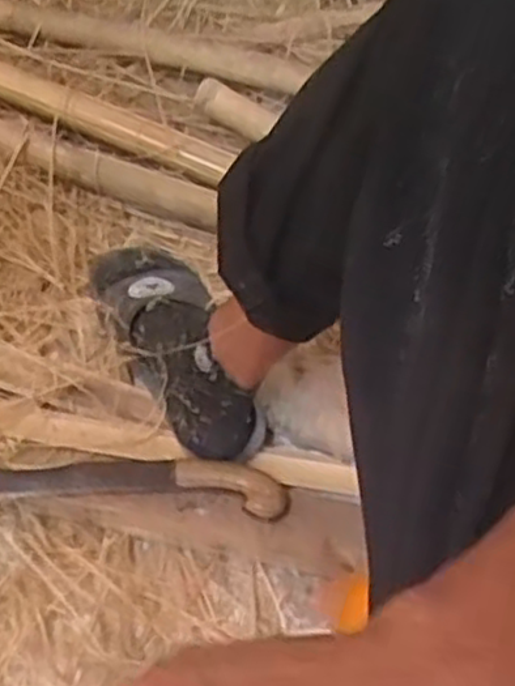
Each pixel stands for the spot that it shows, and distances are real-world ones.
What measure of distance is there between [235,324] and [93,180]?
31.7 centimetres

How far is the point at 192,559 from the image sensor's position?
2.568ft

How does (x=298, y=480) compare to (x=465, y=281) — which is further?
(x=298, y=480)

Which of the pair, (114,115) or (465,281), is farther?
(114,115)

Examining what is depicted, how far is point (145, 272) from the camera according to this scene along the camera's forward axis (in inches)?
33.86

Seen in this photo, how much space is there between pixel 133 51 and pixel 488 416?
2.344ft

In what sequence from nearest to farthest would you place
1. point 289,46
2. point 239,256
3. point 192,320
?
point 239,256 → point 192,320 → point 289,46

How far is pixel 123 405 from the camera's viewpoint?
82.9 cm

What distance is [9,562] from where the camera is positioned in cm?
75.1

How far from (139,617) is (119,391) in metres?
0.197

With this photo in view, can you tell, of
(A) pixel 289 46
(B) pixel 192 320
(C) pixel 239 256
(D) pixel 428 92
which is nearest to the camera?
(D) pixel 428 92

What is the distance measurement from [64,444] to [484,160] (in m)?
0.485

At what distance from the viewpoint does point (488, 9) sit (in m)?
0.433

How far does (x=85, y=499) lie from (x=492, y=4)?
20.21 inches

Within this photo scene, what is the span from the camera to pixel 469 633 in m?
0.264

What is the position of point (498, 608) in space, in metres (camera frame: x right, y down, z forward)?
(0.070, 0.076, 0.272)

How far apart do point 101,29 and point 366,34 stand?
616 millimetres

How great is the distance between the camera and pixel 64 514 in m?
0.768

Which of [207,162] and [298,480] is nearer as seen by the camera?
[298,480]

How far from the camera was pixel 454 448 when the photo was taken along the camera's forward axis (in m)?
0.458

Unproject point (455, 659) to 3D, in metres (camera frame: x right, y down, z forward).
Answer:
(0.054, 0.086, 0.256)

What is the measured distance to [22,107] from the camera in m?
0.951

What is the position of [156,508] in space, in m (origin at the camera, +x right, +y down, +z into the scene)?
(-0.085, 0.137, 0.757)
